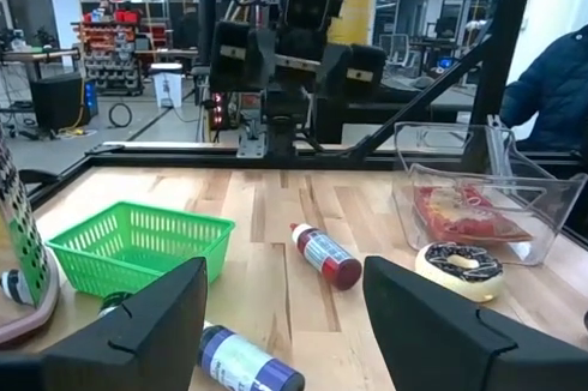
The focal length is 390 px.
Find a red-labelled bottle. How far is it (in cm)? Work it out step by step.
Position in the image: (340, 269)
Endpoints: (313, 265), (334, 241)
Size in pixels = sqrt((334 - 313)^2 + (265 - 241)^2) = 32 px
Actual size ≈ 3.4 cm
Distance from the camera = focal length * actual size / size in pixels = 390 * 3.4 / 32 = 41.4 cm
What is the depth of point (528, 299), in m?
0.375
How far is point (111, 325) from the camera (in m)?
0.066
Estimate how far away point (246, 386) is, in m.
0.252
